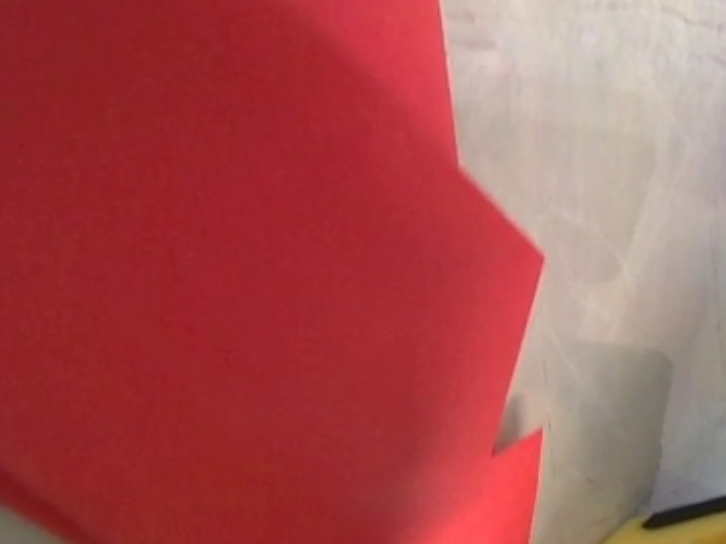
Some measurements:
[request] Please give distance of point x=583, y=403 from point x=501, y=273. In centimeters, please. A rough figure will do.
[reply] about 4 cm
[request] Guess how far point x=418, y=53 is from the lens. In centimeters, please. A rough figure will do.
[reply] about 9 cm
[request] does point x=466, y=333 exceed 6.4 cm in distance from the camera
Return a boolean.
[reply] true
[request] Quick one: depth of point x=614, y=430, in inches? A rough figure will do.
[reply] about 5 in
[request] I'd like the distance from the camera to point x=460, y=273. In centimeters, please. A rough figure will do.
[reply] about 10 cm
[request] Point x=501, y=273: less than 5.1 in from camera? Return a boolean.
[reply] true
